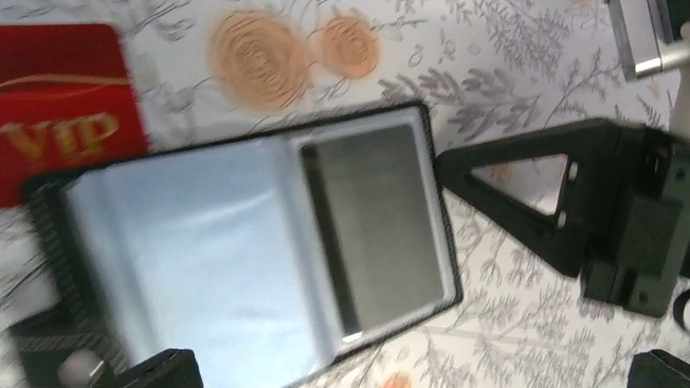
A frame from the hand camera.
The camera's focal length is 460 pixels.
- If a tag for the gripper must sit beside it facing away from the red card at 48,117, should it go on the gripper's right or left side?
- Right
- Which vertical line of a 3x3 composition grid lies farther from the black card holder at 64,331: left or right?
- Right
